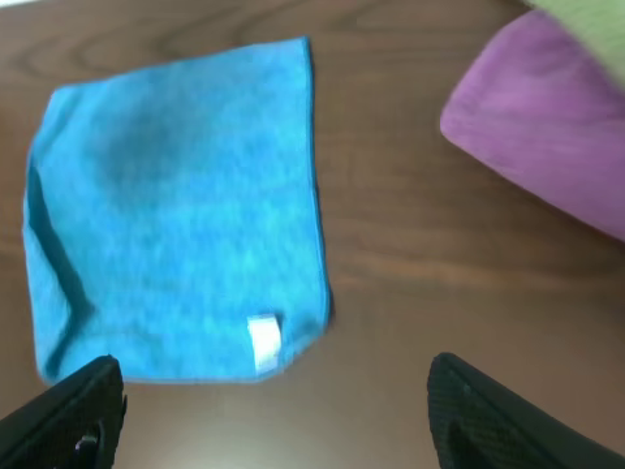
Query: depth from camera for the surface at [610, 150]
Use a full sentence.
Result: Along the camera's viewing axis, the surface at [610, 150] is 11.5 in out.
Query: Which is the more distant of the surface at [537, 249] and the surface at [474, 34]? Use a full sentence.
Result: Of the surface at [537, 249] and the surface at [474, 34], the camera is farther from the surface at [474, 34].
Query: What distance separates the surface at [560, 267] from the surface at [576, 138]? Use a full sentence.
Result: In the real scene, the surface at [560, 267] and the surface at [576, 138] are separated by 3.4 in, point to point.
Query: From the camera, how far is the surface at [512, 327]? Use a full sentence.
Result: The camera is separated from the surface at [512, 327] by 11.1 in.
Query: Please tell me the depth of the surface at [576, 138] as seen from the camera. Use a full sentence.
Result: Measured from the camera, the surface at [576, 138] is 11.7 in away.
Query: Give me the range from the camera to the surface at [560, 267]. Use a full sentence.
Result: From the look of it, the surface at [560, 267] is 11.3 in from the camera.
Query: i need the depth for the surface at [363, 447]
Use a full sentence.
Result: The camera sees the surface at [363, 447] at a depth of 10.8 in.
